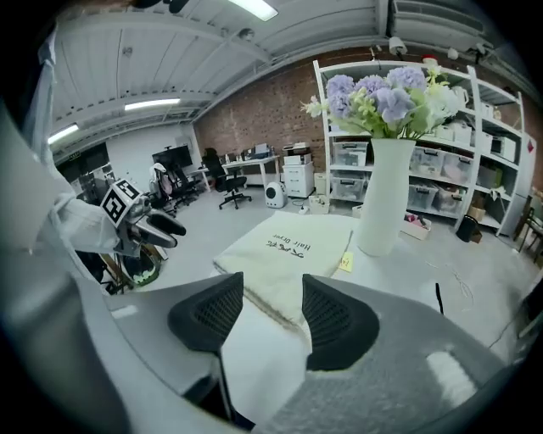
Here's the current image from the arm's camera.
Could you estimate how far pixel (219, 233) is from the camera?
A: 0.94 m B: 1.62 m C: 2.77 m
B

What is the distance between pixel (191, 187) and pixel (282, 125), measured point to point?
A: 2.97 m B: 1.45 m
A

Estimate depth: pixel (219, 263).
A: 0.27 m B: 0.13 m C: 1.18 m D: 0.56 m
A

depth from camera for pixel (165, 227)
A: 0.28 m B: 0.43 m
A

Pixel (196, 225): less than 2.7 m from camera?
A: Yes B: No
A

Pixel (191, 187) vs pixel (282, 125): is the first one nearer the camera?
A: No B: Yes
A

